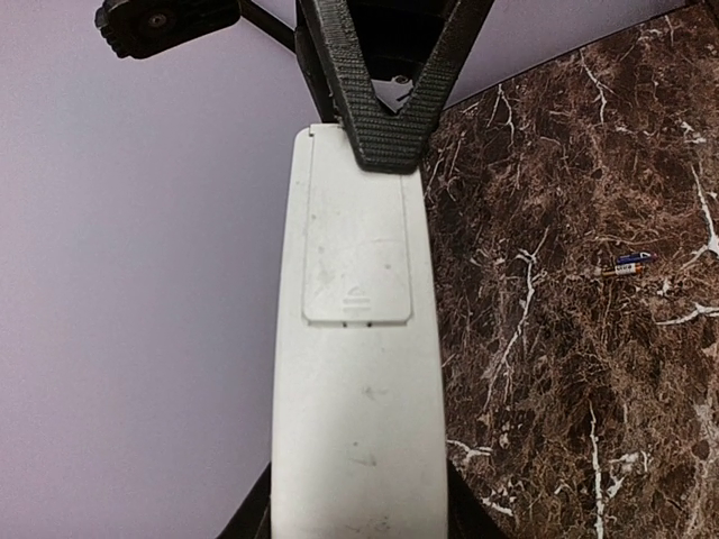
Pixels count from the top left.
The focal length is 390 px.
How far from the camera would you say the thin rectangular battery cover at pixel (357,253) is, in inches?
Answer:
approx. 3.4 inches
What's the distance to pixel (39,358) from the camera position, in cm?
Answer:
approx. 42.2 centimetres
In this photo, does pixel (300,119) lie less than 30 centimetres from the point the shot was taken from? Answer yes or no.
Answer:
no
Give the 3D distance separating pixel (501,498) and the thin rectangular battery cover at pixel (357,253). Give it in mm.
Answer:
approx. 357 millimetres
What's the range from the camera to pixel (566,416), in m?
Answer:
approx. 0.311 metres
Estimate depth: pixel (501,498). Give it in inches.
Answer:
approx. 12.5 inches
